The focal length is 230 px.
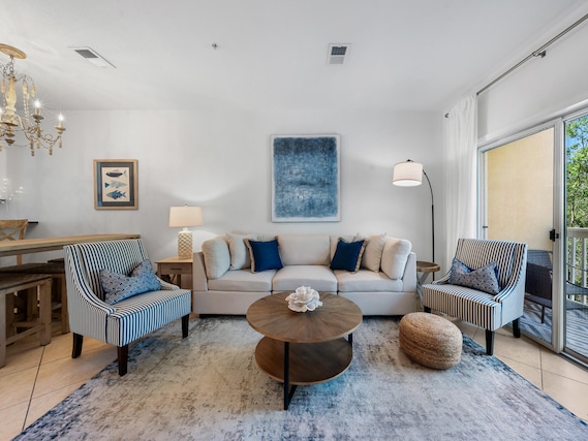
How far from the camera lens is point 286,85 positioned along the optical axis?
2.66 metres

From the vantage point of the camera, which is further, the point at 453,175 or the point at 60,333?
the point at 453,175

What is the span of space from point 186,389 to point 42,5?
9.35ft

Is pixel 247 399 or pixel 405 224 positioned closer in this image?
pixel 247 399

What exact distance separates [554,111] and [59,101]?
5.41m

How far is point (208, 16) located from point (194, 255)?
213 cm

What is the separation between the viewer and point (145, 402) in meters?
1.46

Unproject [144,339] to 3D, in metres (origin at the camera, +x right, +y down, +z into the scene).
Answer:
(-1.37, 1.10, 2.20)

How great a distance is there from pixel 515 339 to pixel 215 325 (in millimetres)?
2894

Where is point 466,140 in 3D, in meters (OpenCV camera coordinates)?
(2.08, -0.96, 2.67)

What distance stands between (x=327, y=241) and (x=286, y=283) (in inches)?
35.2

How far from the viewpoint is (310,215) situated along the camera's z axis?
10.9 ft

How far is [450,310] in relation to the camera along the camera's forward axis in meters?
2.02

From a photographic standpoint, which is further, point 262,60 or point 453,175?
point 453,175

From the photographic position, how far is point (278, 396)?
1459 millimetres

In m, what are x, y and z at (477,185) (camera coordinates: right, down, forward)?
(2.25, -0.43, 2.70)

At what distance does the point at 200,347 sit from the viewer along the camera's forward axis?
6.70 ft

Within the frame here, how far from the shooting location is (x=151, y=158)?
11.3 ft

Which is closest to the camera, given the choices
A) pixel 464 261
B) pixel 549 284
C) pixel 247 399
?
pixel 247 399

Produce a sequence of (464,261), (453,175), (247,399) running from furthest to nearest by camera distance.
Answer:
1. (453,175)
2. (464,261)
3. (247,399)

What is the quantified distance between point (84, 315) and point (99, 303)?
0.16m

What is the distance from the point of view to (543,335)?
198 cm

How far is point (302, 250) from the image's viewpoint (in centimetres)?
308
